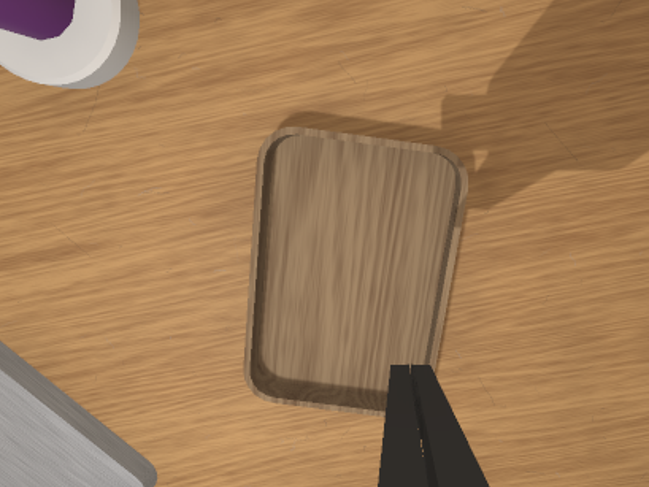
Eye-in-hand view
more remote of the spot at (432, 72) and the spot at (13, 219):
spot at (13, 219)
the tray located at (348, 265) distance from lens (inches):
10.4
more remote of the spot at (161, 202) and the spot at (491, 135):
spot at (161, 202)
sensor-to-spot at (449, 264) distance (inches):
9.2
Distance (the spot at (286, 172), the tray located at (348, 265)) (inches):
2.9
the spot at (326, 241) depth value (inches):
10.3
